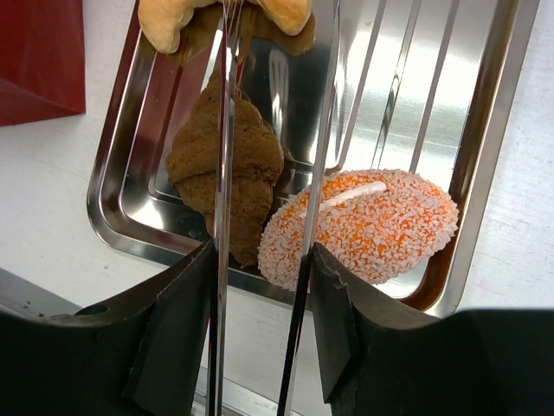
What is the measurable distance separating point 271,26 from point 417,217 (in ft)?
0.543

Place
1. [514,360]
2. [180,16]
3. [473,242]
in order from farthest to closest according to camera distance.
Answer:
[180,16] → [473,242] → [514,360]

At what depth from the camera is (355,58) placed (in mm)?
222

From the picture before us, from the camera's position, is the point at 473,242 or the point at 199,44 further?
the point at 199,44

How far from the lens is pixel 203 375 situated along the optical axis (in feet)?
0.779

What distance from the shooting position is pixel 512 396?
30 mm

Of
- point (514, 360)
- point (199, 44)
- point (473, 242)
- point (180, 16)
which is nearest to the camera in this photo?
point (514, 360)

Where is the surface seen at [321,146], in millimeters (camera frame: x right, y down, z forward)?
(29, -44, 221)

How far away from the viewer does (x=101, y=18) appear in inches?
10.37

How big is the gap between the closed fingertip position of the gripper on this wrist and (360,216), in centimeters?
5.3

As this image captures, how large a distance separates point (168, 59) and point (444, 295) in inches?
9.73

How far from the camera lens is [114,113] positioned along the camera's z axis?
0.249m

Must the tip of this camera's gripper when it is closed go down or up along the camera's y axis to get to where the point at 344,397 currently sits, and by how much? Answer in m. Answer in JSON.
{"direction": "down", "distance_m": 0.026}

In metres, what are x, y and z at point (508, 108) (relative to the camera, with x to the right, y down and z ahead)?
(0.137, -0.062, 0.199)

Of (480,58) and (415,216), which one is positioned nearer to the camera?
(415,216)

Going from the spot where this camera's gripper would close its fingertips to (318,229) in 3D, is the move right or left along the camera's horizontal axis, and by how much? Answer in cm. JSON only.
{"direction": "right", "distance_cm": 2.7}

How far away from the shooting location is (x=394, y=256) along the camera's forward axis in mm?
164

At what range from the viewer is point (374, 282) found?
173 millimetres

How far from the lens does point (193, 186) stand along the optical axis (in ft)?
0.634

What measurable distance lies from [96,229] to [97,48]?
14.2 cm

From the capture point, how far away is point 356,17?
0.223 m

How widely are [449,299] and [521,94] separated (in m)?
0.131

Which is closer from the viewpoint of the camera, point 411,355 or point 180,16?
point 411,355

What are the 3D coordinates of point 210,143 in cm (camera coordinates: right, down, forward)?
(-3.7, -3.8, 18.6)

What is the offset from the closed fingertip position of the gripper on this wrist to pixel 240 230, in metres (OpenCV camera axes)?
(-0.016, -0.007, 0.051)

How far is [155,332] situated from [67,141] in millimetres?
250

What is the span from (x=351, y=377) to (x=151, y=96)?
24.4 cm
